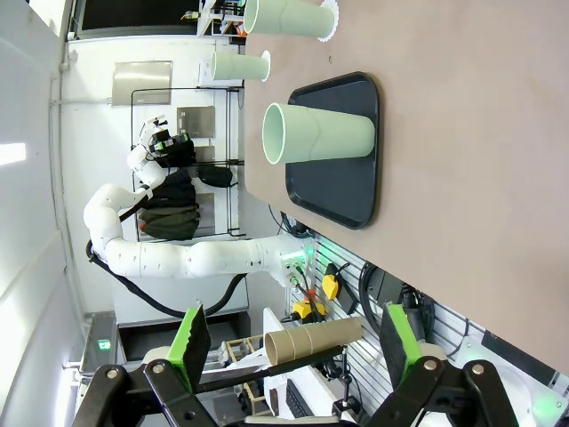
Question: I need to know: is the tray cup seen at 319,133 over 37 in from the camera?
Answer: no

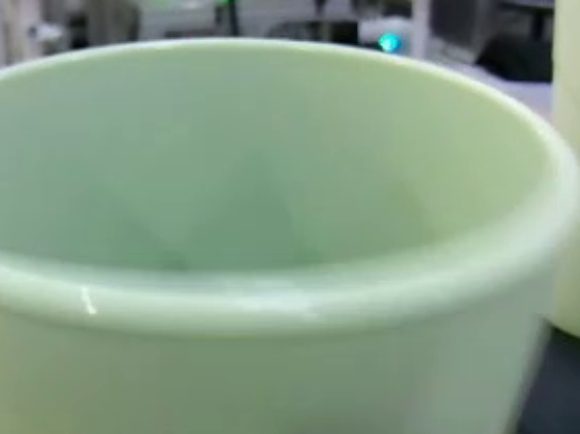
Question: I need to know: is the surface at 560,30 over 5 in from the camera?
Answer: yes

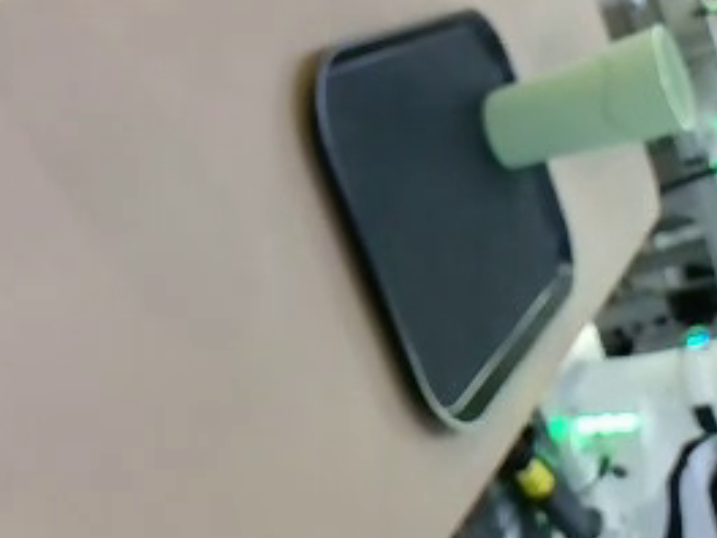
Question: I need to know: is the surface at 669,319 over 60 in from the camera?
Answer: yes

